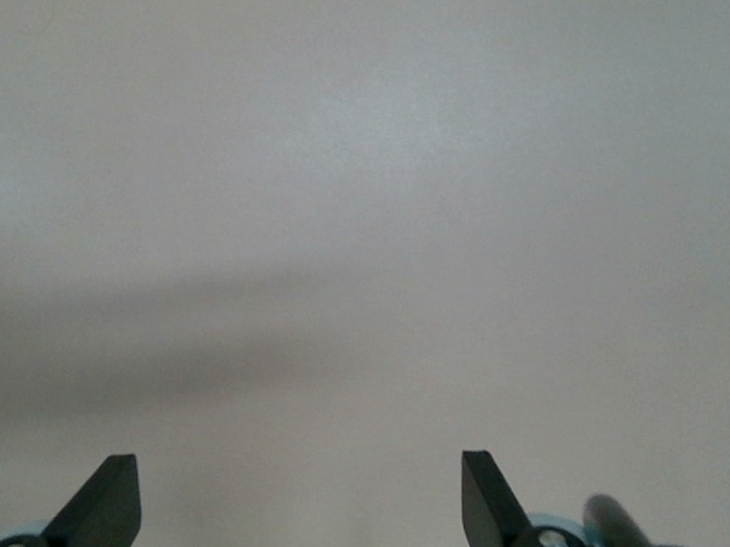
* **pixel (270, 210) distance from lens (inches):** 23.5
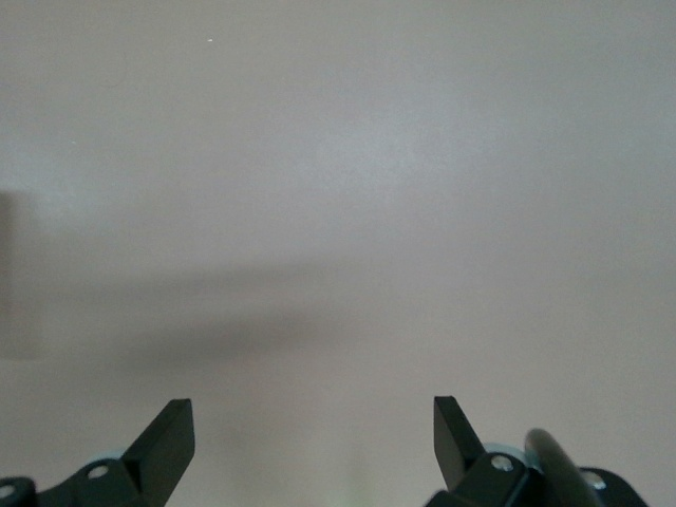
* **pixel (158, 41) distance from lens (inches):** 22.3
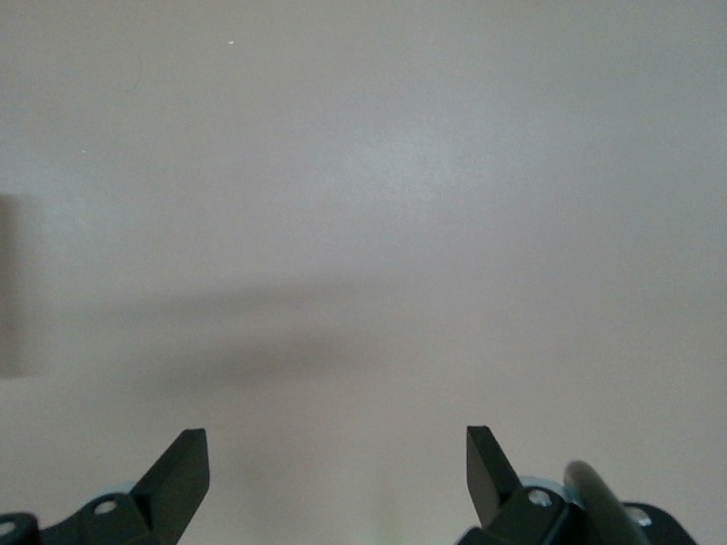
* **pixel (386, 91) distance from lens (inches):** 22.9
